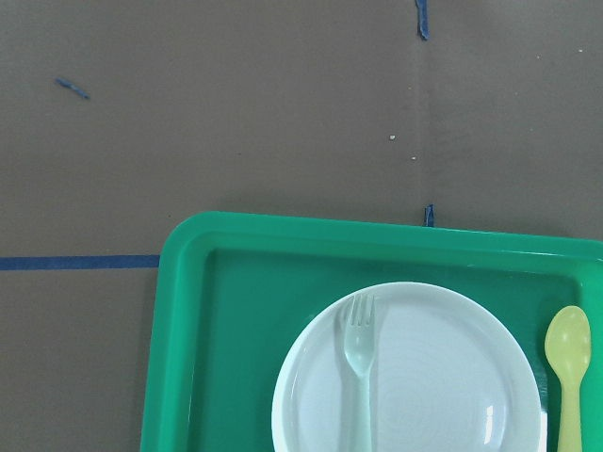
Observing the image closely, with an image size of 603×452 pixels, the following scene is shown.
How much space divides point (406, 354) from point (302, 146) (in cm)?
17.4

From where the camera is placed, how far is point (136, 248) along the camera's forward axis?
33.2 cm

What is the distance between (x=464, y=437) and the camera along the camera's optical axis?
0.314 meters

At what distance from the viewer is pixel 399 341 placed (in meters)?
0.319

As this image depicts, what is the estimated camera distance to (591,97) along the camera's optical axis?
346 millimetres

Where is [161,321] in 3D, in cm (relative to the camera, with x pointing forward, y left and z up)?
(29.4, 9.4, -6.2)

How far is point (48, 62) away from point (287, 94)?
0.190 meters

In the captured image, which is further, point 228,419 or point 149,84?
point 149,84

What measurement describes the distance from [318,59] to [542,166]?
0.194 metres

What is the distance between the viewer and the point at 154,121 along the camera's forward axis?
1.116ft

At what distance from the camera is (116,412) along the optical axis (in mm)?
322

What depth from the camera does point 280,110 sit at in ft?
1.123

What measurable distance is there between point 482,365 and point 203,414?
0.206 m

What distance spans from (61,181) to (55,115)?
5.2cm

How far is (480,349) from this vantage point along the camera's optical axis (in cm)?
31.9

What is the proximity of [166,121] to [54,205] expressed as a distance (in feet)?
0.351

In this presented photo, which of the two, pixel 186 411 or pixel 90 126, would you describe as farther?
pixel 90 126

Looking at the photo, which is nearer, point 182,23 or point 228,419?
point 228,419

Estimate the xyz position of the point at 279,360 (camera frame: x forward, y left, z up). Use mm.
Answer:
(323, 17, -97)

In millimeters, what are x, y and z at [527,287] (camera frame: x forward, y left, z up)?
(330, -170, -45)

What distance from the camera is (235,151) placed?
33.9cm
